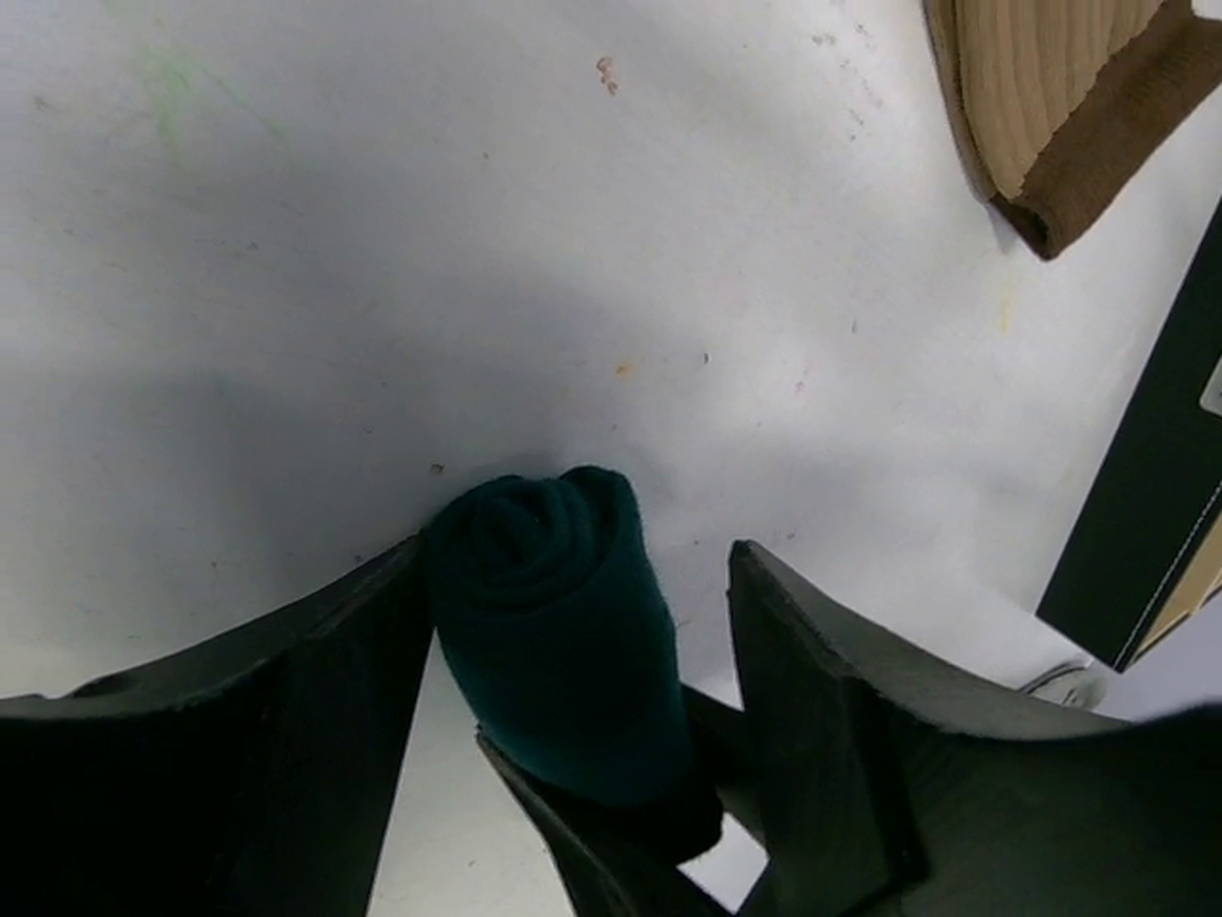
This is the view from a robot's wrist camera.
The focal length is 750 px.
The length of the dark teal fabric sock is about 69 millimetres.
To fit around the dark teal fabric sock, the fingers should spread 42 millimetres.
